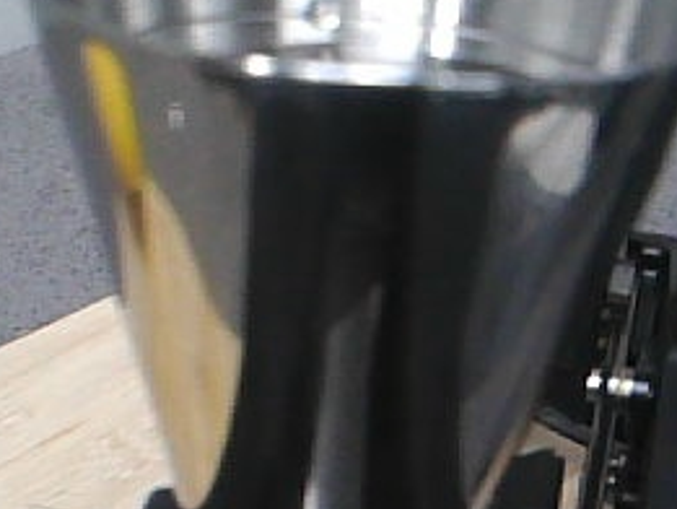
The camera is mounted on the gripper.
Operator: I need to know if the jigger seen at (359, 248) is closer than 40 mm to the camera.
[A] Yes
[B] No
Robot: B
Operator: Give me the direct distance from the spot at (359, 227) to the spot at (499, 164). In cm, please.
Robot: 0.9 cm
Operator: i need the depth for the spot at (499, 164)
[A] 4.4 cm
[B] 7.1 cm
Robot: B
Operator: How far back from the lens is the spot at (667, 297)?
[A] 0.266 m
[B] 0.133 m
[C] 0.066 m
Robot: A
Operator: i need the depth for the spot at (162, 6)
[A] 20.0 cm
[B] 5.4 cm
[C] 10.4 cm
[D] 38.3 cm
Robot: C
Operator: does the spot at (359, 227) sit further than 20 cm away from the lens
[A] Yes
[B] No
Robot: B
